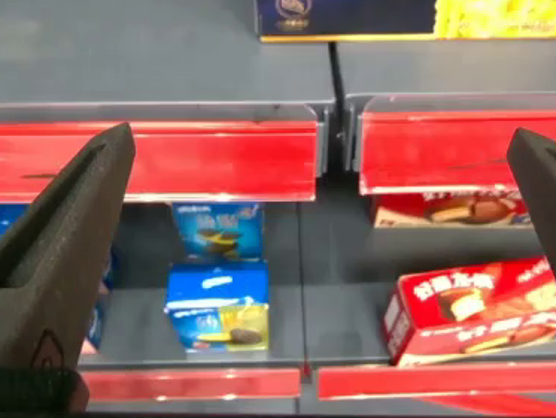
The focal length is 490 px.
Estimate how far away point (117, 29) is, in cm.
26.4
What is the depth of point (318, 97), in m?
0.23
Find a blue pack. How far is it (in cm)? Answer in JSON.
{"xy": [218, 291], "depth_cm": 46.4}
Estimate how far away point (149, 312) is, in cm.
57.6
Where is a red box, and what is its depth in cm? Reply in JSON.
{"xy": [473, 311], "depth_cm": 47.7}
